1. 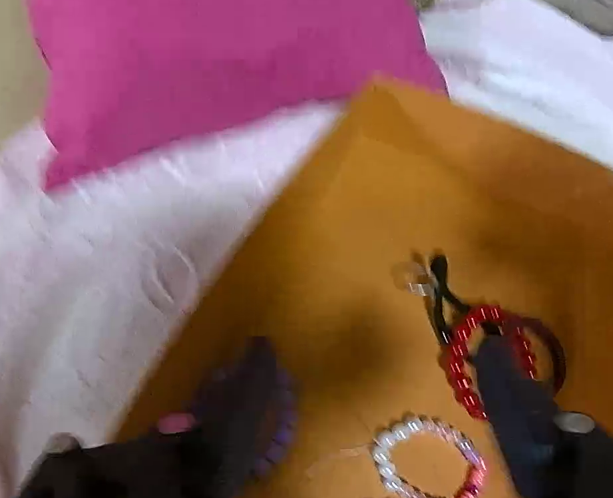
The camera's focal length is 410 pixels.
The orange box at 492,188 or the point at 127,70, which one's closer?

point at 127,70

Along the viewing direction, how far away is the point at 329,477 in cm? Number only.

16.7

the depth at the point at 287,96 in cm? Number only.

30.8

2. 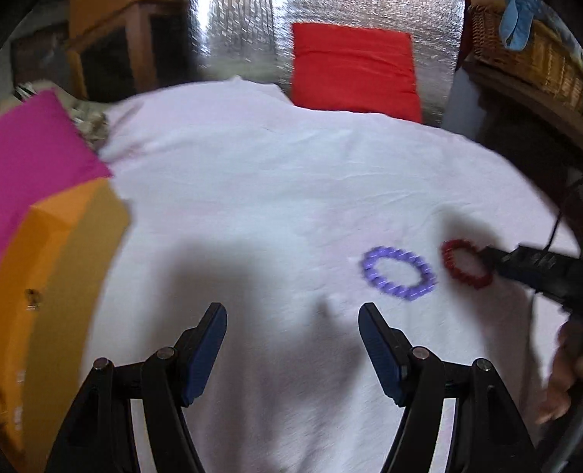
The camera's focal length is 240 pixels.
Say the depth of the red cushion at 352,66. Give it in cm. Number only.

54.8

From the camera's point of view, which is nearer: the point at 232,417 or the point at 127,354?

point at 232,417

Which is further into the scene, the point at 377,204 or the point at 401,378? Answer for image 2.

point at 377,204

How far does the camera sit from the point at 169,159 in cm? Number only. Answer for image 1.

29.4

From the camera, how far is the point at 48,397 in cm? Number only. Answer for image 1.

18.8

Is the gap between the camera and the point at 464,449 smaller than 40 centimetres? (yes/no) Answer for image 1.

Yes

